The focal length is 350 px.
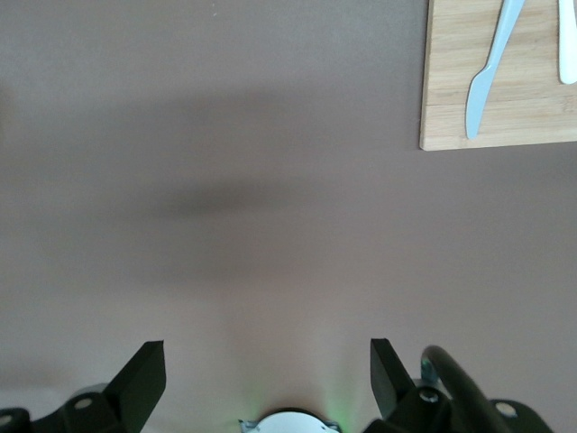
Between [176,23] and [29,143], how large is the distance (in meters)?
0.253

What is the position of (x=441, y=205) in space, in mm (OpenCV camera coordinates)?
(204, -17, 471)

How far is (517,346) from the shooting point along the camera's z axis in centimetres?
57.1

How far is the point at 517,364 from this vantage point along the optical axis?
1.928ft

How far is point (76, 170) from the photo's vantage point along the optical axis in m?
0.465

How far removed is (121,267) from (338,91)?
15.87 inches

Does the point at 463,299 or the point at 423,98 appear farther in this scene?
the point at 463,299

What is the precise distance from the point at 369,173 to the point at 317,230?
10.6 cm

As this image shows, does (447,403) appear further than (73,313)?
No

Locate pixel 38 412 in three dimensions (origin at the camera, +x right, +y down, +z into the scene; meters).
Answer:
(-0.491, 0.379, 0.673)

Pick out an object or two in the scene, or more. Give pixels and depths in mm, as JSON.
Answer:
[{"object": "wooden cutting board", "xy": [451, 91], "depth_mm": 402}]

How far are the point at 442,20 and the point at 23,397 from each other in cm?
91.2

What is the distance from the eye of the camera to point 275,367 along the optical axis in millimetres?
605

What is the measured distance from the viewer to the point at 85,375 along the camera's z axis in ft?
2.059

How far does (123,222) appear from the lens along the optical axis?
1.627ft

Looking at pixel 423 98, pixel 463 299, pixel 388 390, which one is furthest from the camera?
pixel 463 299

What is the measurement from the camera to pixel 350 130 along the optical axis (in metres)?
0.434

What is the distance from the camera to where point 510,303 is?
53.5 cm
